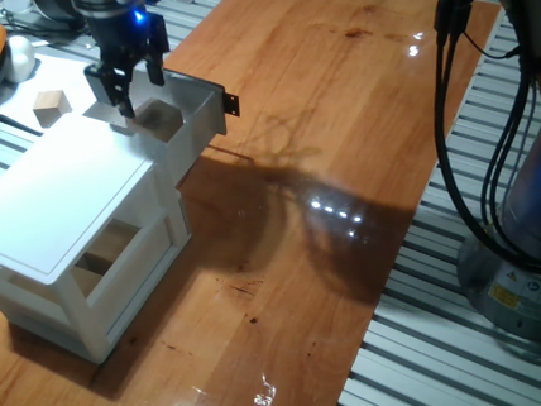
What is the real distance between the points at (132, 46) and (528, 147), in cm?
51.5
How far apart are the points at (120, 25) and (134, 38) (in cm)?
2.6
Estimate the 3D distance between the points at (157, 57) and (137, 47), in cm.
4.8
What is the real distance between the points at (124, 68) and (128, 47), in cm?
2.8
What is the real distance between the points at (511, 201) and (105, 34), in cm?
53.2
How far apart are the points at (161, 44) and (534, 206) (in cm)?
53.3
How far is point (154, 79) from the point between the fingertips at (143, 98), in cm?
3.5
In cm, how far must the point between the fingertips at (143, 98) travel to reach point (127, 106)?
4.7
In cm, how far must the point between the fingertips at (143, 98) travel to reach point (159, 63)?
5.4
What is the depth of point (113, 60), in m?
0.738
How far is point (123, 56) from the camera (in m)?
0.752
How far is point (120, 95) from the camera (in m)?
0.773
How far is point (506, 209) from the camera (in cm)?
70.7
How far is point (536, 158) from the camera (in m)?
0.684
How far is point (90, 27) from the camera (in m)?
0.713
